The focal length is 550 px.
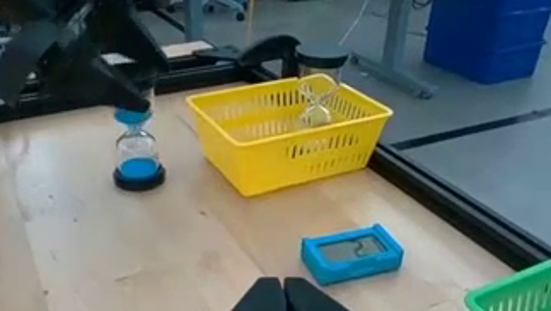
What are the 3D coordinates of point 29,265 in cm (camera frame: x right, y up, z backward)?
(-17.3, -7.7, -37.2)

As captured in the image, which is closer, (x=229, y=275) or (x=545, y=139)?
(x=229, y=275)

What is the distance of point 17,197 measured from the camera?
45.0 centimetres

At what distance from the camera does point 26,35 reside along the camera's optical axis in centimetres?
35.6

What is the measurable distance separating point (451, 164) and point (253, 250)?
1890 mm

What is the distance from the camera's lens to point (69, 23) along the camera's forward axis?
38.5 cm

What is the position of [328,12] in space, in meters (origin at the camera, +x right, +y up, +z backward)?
(0.343, 0.944, -3.840)

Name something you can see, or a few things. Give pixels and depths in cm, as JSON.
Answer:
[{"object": "small hourglass", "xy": [133, 151], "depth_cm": 46.9}]

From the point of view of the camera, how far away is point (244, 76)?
2.306ft

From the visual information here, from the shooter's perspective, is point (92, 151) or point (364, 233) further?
point (92, 151)

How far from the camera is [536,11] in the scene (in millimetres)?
2873

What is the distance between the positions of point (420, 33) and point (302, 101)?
10.291ft

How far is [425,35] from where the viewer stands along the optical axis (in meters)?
3.195

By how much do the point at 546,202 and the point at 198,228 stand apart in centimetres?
181.8

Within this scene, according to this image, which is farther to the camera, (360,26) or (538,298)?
(360,26)

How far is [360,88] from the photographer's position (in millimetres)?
2826

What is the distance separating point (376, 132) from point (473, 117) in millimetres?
2228

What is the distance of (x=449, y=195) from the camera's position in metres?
0.444
